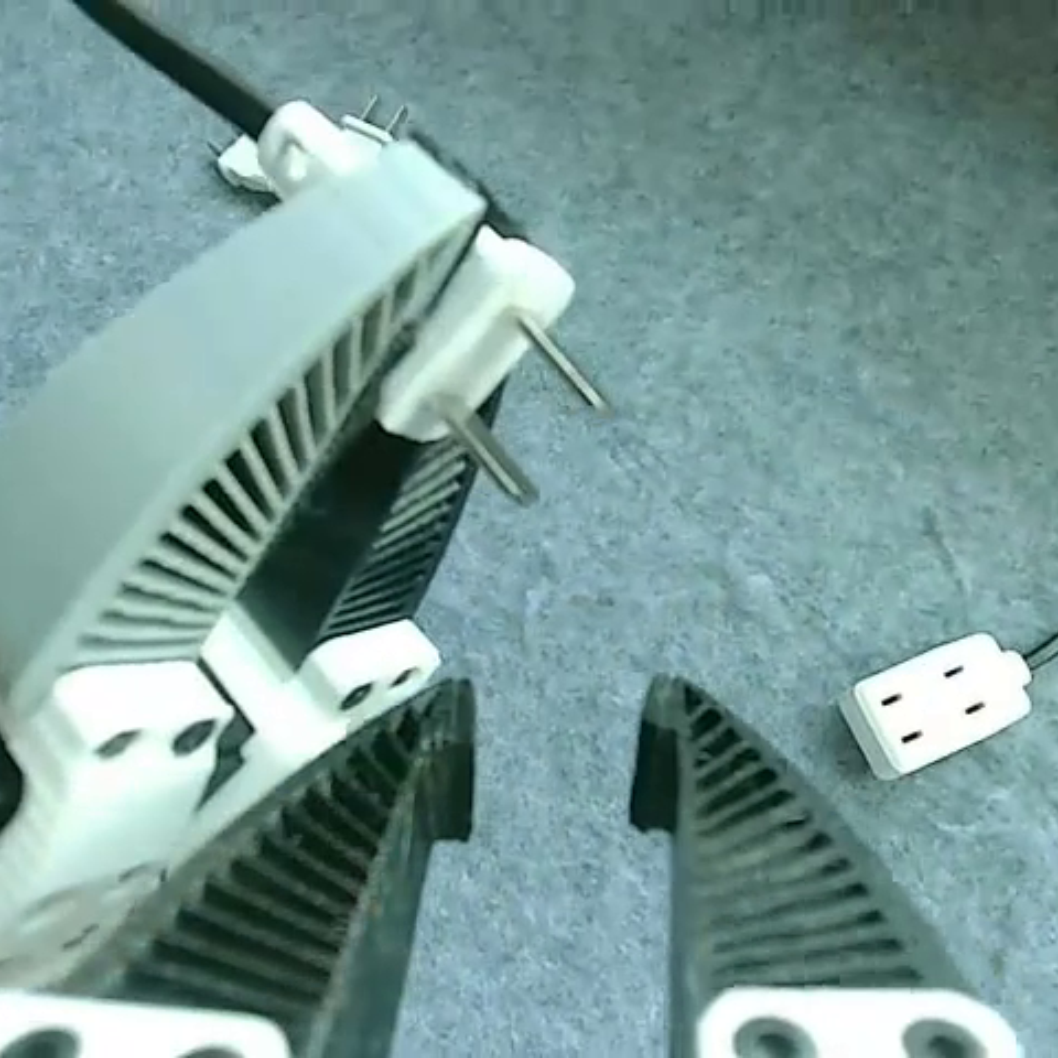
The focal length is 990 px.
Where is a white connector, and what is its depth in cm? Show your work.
Location: (946, 699)
Opposite edges: (855, 740), (1026, 664)
Size in the image = √((1026 − 855)² + (740 − 664)²) = 187 px
Physical size ≈ 5.9 cm
Depth = focal length × physical size / size in the image = 990 × 5.9 / 187 = 31.2 cm
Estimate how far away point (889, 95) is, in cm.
39.3
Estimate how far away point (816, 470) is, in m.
0.344
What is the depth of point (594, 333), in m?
0.366
